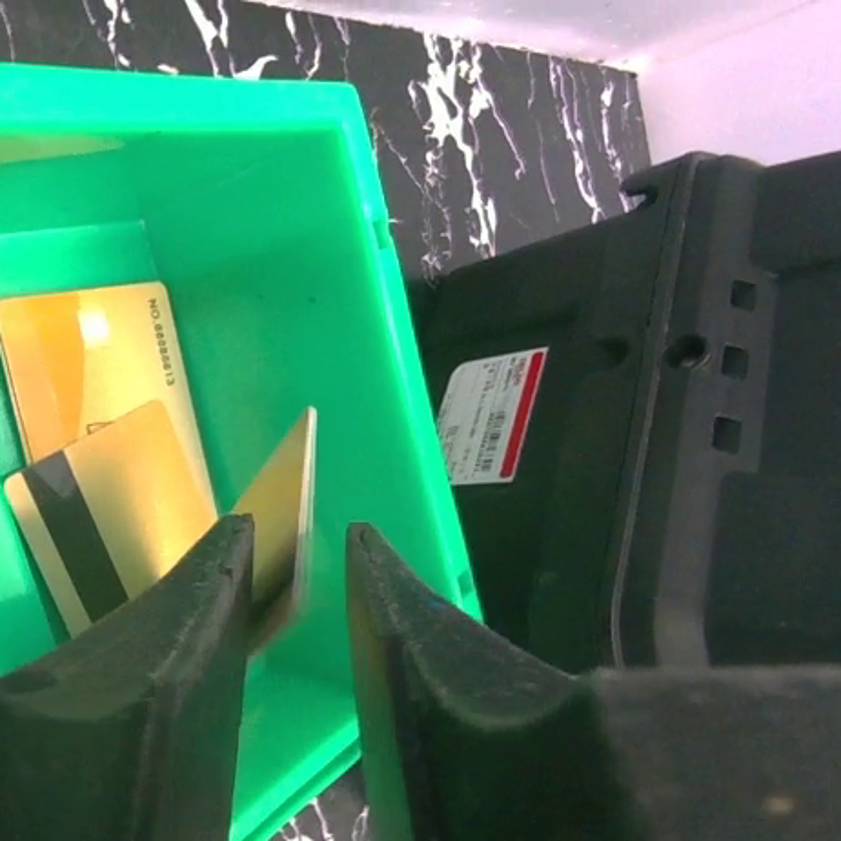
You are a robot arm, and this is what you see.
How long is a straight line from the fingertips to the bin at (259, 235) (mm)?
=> 87 millimeters
